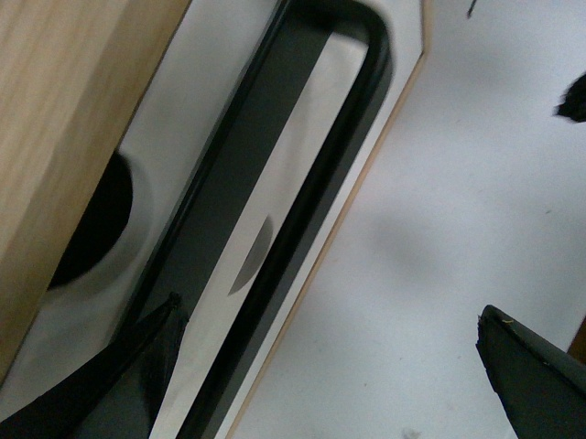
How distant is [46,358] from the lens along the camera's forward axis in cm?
8.8

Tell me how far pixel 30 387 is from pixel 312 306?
194 mm

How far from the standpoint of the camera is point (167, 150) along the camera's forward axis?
90 mm

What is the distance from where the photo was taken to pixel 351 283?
0.843 feet

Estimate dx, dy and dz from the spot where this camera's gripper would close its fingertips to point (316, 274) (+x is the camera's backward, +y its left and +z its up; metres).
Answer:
(-0.165, -0.008, -0.015)

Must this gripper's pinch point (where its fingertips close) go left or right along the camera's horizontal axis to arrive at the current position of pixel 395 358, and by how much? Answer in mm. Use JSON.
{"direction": "right", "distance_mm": 59}

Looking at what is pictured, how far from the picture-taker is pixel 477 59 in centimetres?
25.0

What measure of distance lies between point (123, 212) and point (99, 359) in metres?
0.034

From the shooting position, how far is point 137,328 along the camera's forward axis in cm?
8.3

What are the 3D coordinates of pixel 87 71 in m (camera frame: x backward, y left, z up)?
(-0.067, 0.038, 0.028)

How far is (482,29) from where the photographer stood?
0.251 metres

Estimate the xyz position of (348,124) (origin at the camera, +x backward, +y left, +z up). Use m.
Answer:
(-0.096, -0.015, 0.026)

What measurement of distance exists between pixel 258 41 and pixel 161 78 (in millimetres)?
32

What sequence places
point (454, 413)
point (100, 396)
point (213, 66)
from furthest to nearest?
point (454, 413) → point (213, 66) → point (100, 396)

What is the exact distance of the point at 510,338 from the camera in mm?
87

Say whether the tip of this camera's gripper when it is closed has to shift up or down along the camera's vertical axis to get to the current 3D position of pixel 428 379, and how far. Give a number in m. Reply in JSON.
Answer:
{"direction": "down", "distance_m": 0.078}

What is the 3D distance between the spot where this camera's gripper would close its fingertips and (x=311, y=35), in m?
0.079

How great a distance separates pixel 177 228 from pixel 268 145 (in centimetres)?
4.1

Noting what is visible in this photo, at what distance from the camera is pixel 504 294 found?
0.225m

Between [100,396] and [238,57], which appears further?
[238,57]

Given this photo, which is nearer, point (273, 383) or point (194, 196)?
point (194, 196)

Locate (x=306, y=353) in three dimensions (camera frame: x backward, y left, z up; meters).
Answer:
(-0.261, -0.010, -0.092)

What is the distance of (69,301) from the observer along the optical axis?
0.286 feet

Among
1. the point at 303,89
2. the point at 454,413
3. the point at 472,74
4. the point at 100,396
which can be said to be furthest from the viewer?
the point at 472,74

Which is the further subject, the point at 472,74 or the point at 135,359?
the point at 472,74

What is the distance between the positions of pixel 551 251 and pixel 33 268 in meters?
0.257

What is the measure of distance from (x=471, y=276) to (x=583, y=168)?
3.67 inches
